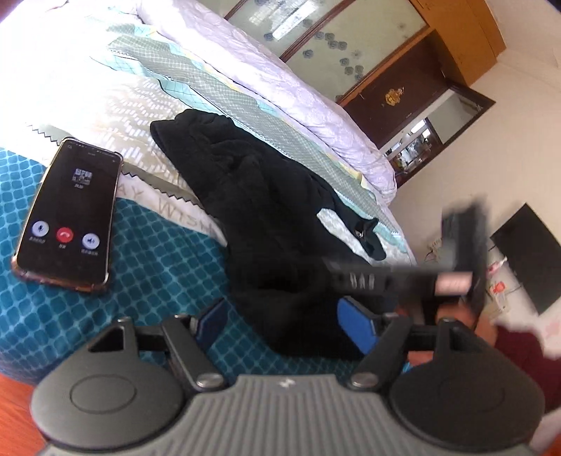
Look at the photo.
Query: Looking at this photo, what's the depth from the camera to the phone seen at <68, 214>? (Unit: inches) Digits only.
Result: 6.0
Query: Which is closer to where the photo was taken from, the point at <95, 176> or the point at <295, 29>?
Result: point at <95, 176>
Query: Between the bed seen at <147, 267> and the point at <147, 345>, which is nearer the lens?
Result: point at <147, 345>
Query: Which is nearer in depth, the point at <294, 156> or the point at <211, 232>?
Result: point at <211, 232>
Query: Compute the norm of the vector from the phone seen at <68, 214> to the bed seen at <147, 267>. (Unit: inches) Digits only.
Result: 3.2
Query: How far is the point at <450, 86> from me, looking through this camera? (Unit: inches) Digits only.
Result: 86.5
